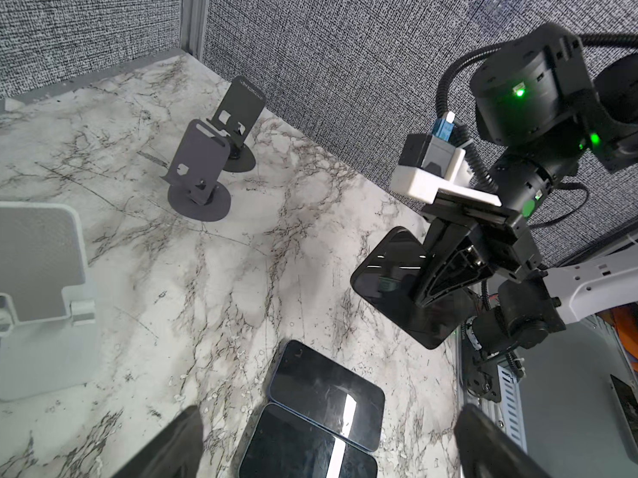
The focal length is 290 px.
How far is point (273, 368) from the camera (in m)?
0.337
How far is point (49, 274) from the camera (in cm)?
22.0
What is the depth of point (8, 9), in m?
0.351
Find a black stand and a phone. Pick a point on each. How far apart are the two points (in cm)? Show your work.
Black stand: pixel (235, 117), depth ≈ 43.7 cm
Phone: pixel (300, 465), depth ≈ 28.8 cm
Difference across the image ≈ 41.0 cm
Depth difference = 43.7 - 28.8 = 14.9 cm
Total distance = √(difference across the image² + depth difference²) = √(41.0² + 14.9²) = 43.6 cm
